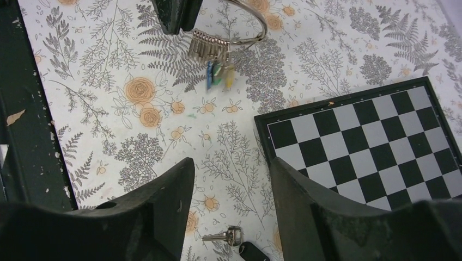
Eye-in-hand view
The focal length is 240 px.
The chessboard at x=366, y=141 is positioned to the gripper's right.
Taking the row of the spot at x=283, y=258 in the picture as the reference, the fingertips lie above it.
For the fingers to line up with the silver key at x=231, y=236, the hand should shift 0.1 cm left.
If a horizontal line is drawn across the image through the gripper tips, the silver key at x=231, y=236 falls below it.
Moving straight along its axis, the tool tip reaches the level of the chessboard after 13.3 cm.
